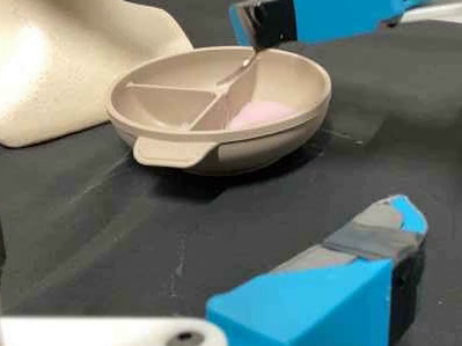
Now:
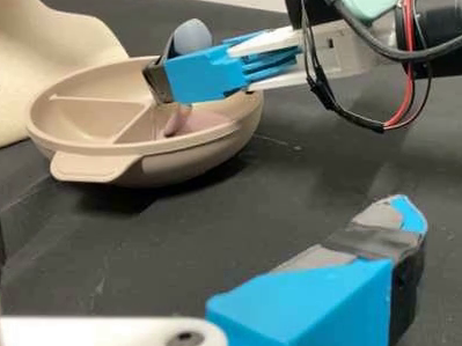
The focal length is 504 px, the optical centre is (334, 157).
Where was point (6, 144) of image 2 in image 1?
[82, 129]
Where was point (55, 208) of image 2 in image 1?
[131, 192]
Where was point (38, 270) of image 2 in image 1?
[120, 250]
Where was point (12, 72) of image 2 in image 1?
[88, 60]
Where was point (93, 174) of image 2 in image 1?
[173, 159]
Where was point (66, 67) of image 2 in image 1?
[138, 57]
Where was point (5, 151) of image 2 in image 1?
[81, 135]
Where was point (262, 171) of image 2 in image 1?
[328, 163]
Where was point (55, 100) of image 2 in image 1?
[130, 87]
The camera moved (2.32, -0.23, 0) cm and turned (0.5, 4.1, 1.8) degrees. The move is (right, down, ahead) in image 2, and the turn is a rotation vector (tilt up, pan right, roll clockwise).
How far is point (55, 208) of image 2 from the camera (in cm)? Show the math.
In image 1: (131, 192)
Lens distortion: small
Corrected for the turn = (131, 192) rotated by (-0.5, -4.1, -1.8) degrees = (89, 205)
Shift in x = 89 - 55 = 34 px
Pixels from centre = 89 - 334 = -245 px
Depth = (focal length * move right - pixels from centre * move ahead) / shift = (504 * 2.32 - (-245) * 0) / 34 = (1169.28 - 0) / 34 = 1169.28 / 34 = 34.4 cm
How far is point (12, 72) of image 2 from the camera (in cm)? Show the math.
In image 1: (88, 60)
Lens distortion: small
Corrected for the turn = (88, 60) rotated by (-0.5, -4.1, -1.8) degrees = (39, 69)
Shift in x = 39 - 12 = 27 px
Pixels from centre = 39 - 334 = -295 px
Depth = (focal length * move right - pixels from centre * move ahead) / shift = (504 * 2.32 - (-295) * 0) / 27 = (1169.28 - 0) / 27 = 1169.28 / 27 = 43.3 cm
